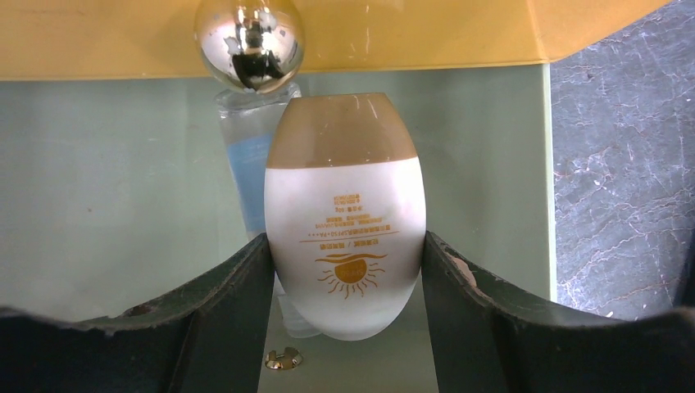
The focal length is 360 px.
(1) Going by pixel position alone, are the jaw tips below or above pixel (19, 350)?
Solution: above
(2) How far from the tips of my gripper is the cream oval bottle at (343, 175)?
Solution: 1.8 in
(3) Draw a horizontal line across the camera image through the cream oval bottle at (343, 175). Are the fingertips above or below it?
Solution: below
